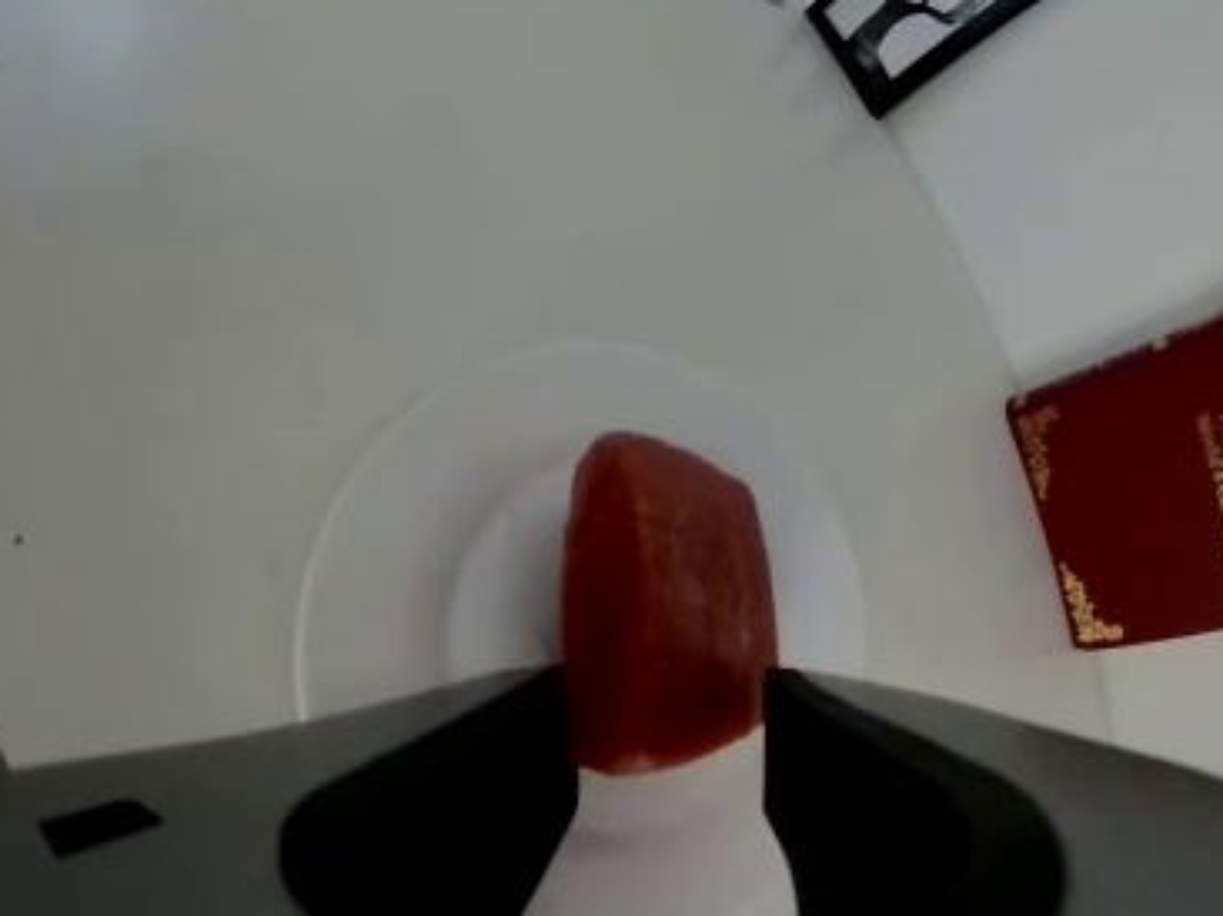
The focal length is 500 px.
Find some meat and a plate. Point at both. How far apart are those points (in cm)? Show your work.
Meat: at (669, 590), depth ≈ 9.5 cm
Plate: at (359, 556), depth ≈ 9.1 cm
Difference across the image ≈ 6.3 cm
Depth difference = 9.5 − 9.1 = 0.4 cm
Distance = √(difference across the image² + depth difference²) = √(6.3² + 0.4²) = 6.3 cm
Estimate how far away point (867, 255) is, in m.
0.26
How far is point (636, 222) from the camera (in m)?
0.17
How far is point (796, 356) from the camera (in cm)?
19.5
